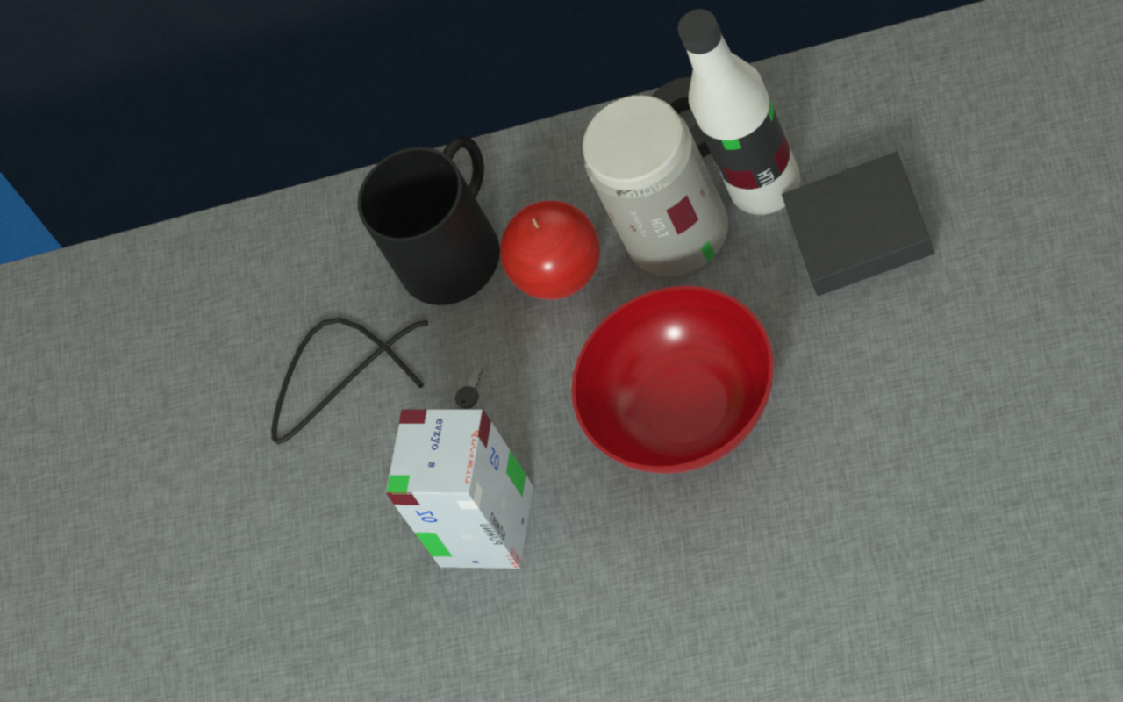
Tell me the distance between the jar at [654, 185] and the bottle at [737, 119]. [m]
~0.08 meters
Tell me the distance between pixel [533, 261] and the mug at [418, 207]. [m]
~0.15 meters
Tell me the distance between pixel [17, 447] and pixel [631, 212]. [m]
~0.58 meters
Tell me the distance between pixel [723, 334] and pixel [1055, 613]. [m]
~0.36 meters
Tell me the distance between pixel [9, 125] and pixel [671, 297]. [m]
~0.86 meters
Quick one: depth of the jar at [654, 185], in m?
~2.47 meters
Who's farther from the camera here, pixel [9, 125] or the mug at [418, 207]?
pixel [9, 125]
